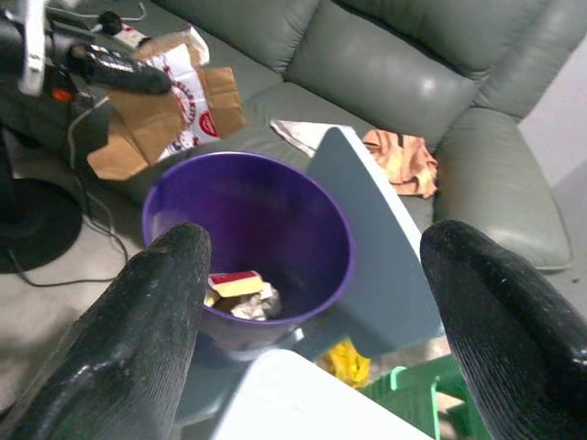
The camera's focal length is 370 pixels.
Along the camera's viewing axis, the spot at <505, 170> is 35 inches out.
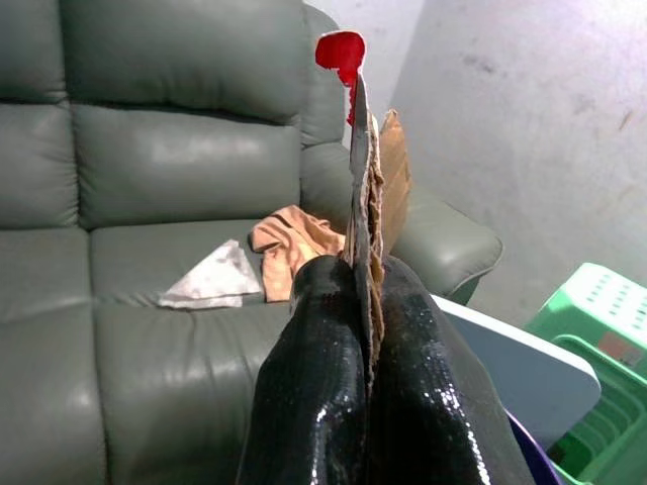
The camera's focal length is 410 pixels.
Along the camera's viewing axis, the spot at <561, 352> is 20 inches out.
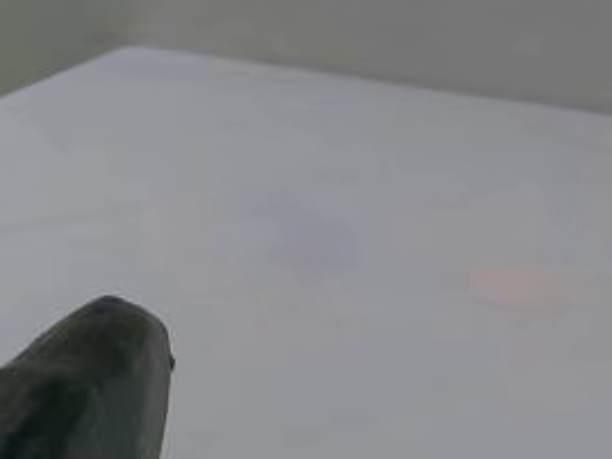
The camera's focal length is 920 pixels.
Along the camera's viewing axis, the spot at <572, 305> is 17 inches out.
